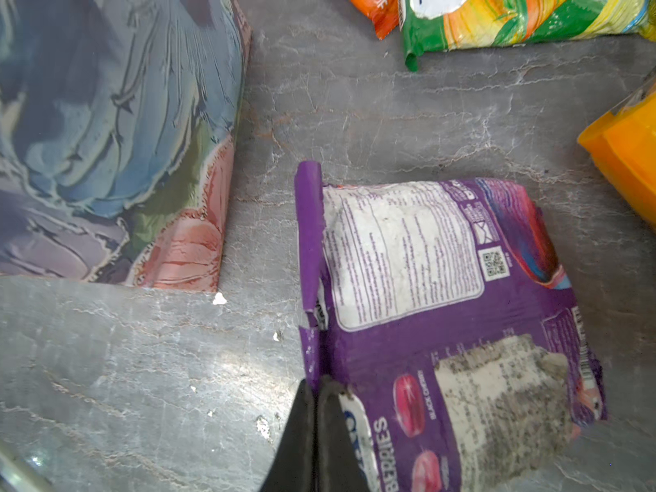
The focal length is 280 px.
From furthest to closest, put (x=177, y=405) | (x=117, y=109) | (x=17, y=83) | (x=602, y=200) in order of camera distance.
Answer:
(x=177, y=405) → (x=602, y=200) → (x=117, y=109) → (x=17, y=83)

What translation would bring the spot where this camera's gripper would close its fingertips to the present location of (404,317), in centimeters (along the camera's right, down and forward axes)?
(3.2, -2.4, 0.4)

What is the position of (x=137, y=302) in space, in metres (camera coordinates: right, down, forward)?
(-0.149, 0.041, 0.212)

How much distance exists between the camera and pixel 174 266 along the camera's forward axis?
156mm

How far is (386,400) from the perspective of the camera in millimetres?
91

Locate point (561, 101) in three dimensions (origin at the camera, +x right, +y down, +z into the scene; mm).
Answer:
(143, -83, 174)

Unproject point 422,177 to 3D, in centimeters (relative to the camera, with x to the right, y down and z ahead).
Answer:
(6.2, -4.2, 18.4)

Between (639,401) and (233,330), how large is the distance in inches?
8.93

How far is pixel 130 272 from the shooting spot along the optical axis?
0.129 metres

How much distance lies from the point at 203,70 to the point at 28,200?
92mm

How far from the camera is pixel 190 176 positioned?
0.147 meters

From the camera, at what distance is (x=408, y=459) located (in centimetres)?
8.9

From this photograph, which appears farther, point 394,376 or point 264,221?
point 264,221

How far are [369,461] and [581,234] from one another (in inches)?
6.50

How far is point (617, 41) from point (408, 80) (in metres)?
0.122

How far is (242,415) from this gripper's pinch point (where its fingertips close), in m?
0.118

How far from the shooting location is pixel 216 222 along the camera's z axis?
0.594 feet

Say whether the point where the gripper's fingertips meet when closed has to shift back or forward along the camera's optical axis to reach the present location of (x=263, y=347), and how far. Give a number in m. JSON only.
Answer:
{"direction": "forward", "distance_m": 0.092}

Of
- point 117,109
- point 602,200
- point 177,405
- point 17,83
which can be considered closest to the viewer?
point 17,83

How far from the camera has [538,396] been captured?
0.109m

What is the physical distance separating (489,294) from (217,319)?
168mm

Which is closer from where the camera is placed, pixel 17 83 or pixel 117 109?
pixel 17 83

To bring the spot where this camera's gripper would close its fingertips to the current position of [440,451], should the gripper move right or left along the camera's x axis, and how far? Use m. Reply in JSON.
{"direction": "right", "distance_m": 0.041}

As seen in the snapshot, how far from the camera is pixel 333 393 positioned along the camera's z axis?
0.276 ft

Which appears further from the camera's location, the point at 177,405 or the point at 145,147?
the point at 177,405

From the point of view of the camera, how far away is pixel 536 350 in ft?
0.375

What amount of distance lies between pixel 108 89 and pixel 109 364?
0.667 feet
